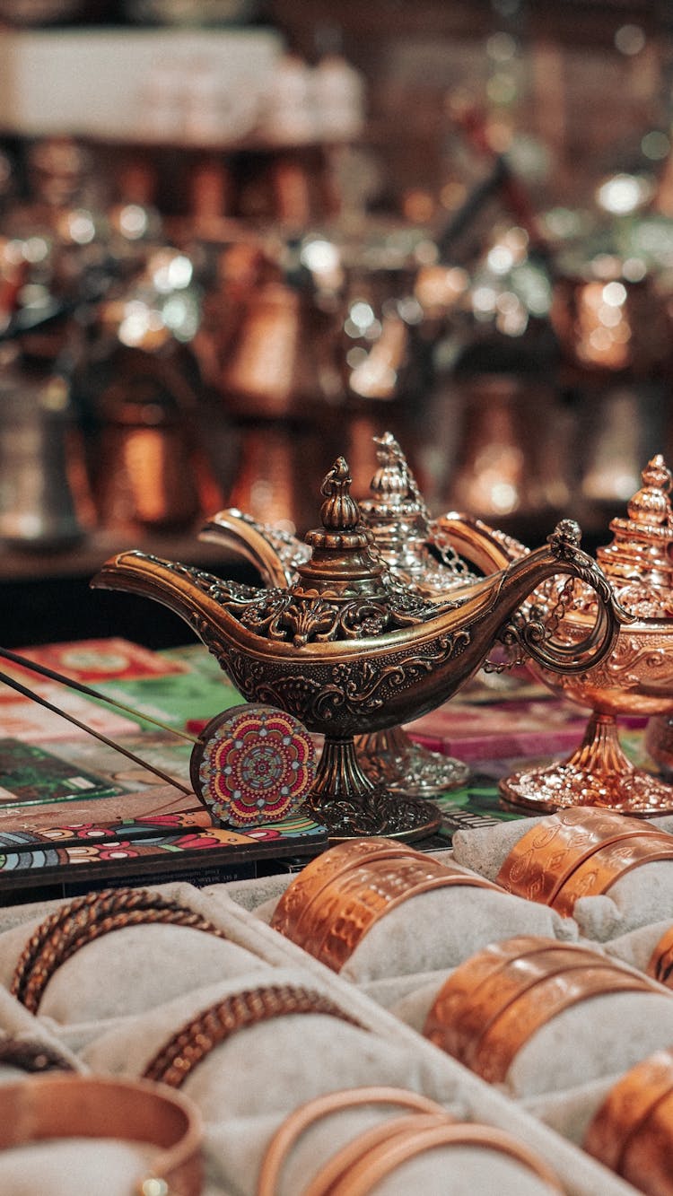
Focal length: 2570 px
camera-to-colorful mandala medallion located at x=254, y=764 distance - 990 millimetres
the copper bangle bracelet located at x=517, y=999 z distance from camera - 817 millimetres
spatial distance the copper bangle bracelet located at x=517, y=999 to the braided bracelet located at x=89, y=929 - 148 millimetres
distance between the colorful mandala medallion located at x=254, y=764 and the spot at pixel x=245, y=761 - 4 millimetres
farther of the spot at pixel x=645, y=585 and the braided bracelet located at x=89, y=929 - the spot at pixel x=645, y=585
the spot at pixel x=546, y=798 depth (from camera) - 1085 millimetres
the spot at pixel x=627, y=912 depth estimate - 923 millimetres
